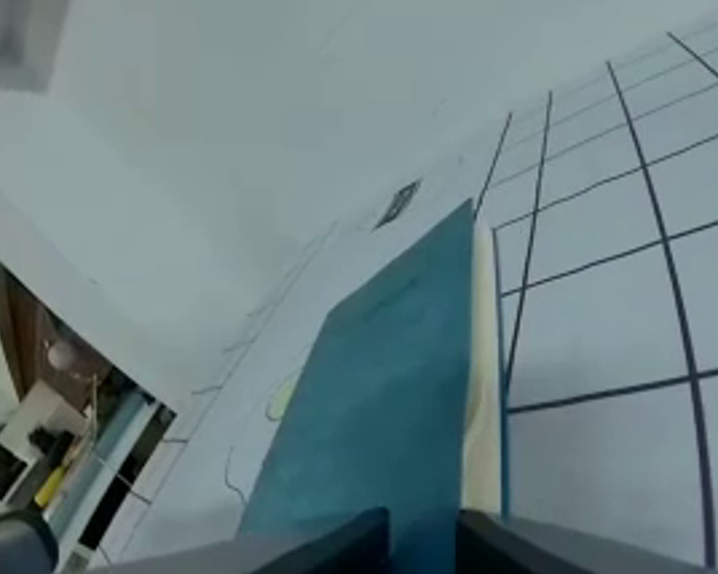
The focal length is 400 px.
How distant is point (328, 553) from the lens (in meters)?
0.078

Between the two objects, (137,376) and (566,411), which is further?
(137,376)

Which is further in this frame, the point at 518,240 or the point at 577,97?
the point at 577,97

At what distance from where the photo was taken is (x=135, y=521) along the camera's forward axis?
1.086 feet

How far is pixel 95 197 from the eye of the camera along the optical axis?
0.708 metres

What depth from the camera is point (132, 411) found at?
1062 millimetres

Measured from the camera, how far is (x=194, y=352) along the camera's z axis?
753mm

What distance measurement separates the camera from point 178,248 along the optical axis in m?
0.790

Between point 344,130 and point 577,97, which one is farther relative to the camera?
point 344,130

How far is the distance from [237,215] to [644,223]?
662mm

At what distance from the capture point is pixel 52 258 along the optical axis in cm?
69.2

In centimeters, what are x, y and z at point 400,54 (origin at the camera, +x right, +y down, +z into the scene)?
(4.1, -26.2, 42.4)

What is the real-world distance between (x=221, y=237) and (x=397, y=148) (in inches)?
16.36

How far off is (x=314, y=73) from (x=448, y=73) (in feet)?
0.553

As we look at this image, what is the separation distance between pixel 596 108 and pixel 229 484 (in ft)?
1.276

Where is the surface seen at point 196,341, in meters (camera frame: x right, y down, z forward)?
(-0.314, 0.103, 0.763)

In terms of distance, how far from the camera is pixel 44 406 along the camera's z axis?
4.827 feet

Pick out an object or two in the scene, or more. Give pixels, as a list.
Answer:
- notebook (376, 382)
